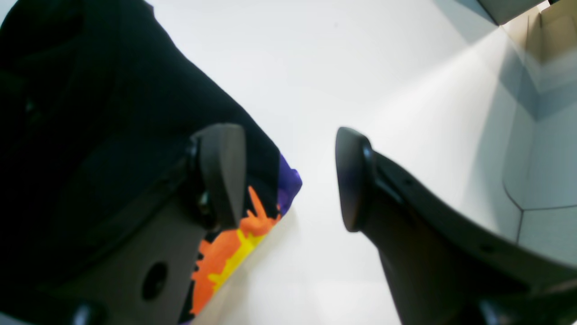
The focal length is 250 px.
the point at (336,122) depth	0.267m
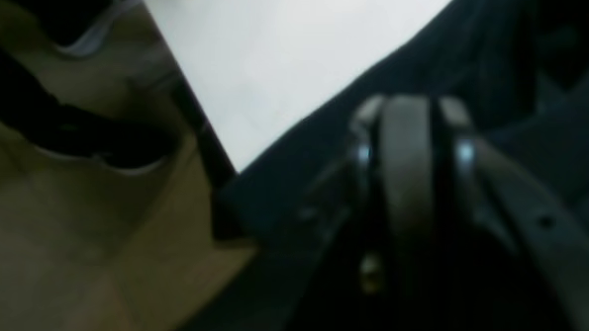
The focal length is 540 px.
the point at (190,31) depth	0.272m
